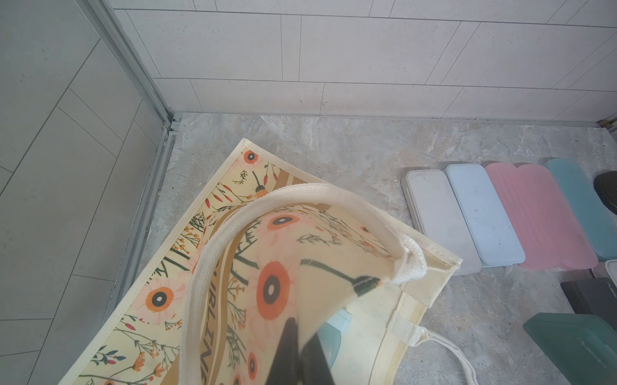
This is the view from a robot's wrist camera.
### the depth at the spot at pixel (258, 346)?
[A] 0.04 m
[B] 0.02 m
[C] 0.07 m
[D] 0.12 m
D

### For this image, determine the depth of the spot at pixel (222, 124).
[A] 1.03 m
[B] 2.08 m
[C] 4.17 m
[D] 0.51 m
D

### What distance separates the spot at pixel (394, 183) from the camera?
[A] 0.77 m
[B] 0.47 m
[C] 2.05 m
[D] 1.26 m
B

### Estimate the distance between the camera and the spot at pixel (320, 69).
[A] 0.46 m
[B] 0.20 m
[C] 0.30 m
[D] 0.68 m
A

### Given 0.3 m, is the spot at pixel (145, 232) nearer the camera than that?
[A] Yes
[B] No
B

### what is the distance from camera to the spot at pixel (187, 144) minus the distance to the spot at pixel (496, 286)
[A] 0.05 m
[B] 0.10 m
B

